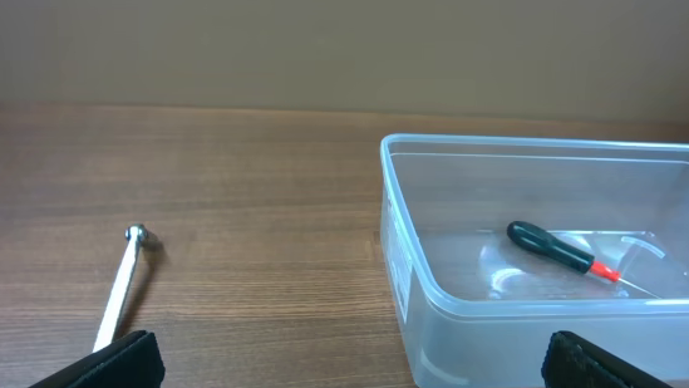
Prompt: Given the point at x=138, y=338 and the point at x=144, y=295, return the one farther from the camera.
Response: the point at x=144, y=295

Prompt: The point at x=643, y=317: less than 40 cm from camera? (yes/no)
Response: yes

Prompt: Say the depth of the point at x=255, y=10. Round it.
Response: around 53 cm

Prompt: Guess how far the point at x=104, y=11 is from the lens. Round it.
Response: around 52 cm

